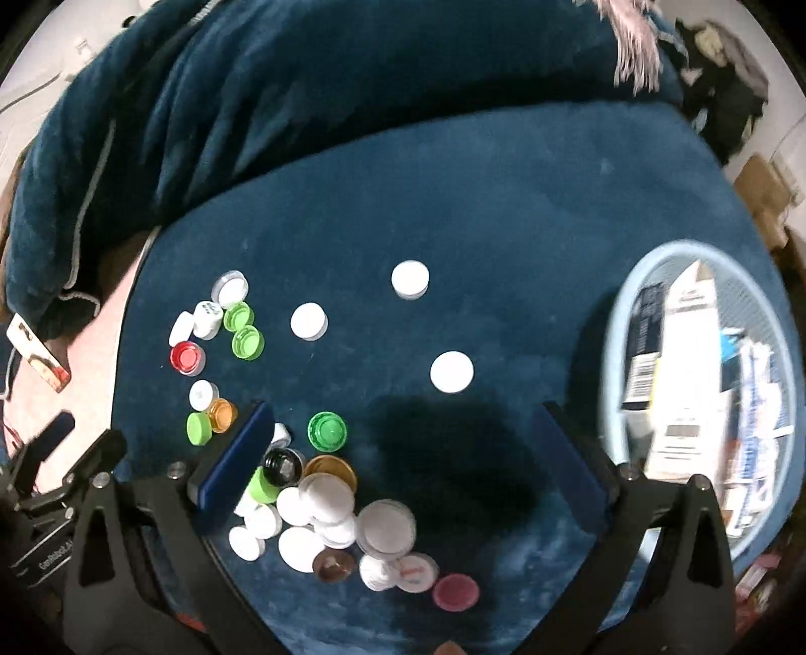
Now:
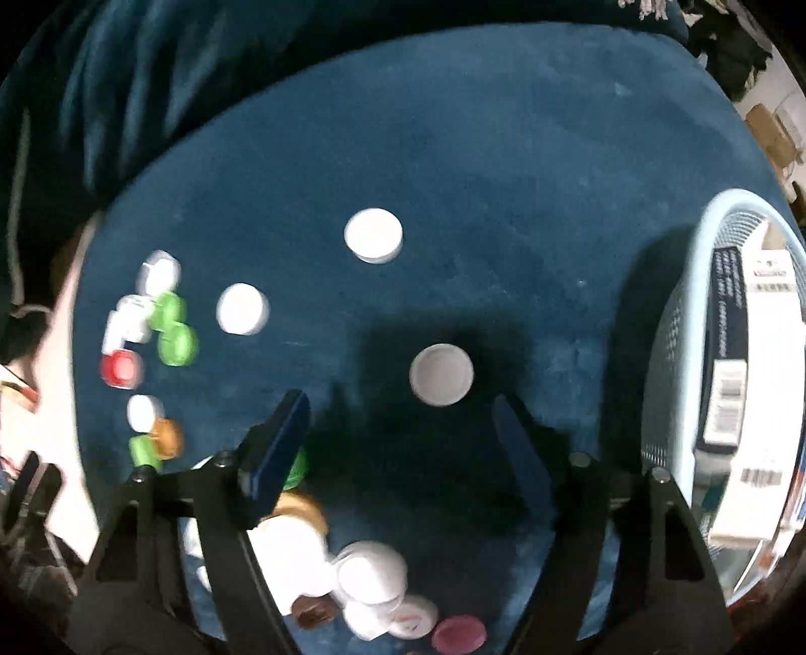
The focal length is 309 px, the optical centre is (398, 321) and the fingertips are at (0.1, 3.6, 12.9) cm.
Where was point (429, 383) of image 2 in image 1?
[444, 377]
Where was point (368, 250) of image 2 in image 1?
[405, 289]
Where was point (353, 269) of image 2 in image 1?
[393, 301]
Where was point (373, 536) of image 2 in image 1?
[391, 496]
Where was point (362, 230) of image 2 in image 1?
[401, 274]
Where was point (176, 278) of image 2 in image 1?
[245, 292]
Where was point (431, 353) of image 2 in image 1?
[446, 357]
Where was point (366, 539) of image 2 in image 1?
[386, 498]
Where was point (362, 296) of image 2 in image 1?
[398, 320]
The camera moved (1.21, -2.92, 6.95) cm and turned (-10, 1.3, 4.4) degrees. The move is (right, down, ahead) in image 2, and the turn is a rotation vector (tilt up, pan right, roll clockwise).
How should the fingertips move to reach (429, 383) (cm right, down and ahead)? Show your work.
Match in image 1: (444, 377)
Lens distortion: small
Corrected for the turn = (444, 377) rotated by (10, -1.3, -4.4) degrees = (438, 319)
Parallax in y = 319 - 383 = -64 px
Pixels from centre = 319 - 321 = -2 px
Depth = (focal length * move down - pixels from centre * move ahead) / parallax = (309 * (-2.92) - (-2) * 6.95) / (-64) = (-902.28 - (-13.9)) / (-64) = -888.38 / (-64) = 13.9 cm
Right of the camera = (x - centre x) * depth / focal length = (429 - 398) * 13.9 / 309 = 1.4 cm
Down from the camera = (y - centre y) * depth / focal length = (383 - 321) * 13.9 / 309 = 2.8 cm
Offset = (right, down, depth) - fingertips = (1.4, 2.8, 13.9) - (0.1, 3.6, 12.9) = (1.3, -0.8, 1.0) cm
Between the fingers? maybe
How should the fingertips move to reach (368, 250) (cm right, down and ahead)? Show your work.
Match in image 1: (405, 289)
Lens distortion: small
Corrected for the turn = (405, 289) rotated by (10, -1.3, -4.4) degrees = (393, 233)
Parallax in x = 393 - 368 = 25 px
Pixels from centre = 393 - 398 = -5 px
Depth = (focal length * move right - pixels from centre * move ahead) / parallax = (309 * 1.21 - (-5) * 6.95) / 25 = (373.89 - (-34.75)) / 25 = 408.64 / 25 = 16.3 cm
Right of the camera = (x - centre x) * depth / focal length = (368 - 398) * 16.3 / 309 = -1.6 cm
Down from the camera = (y - centre y) * depth / focal length = (250 - 321) * 16.3 / 309 = -3.7 cm
Offset = (right, down, depth) - fingertips = (-1.6, -3.7, 16.3) - (0.1, 3.6, 12.9) = (-1.7, -7.3, 3.4) cm
Between the fingers? no
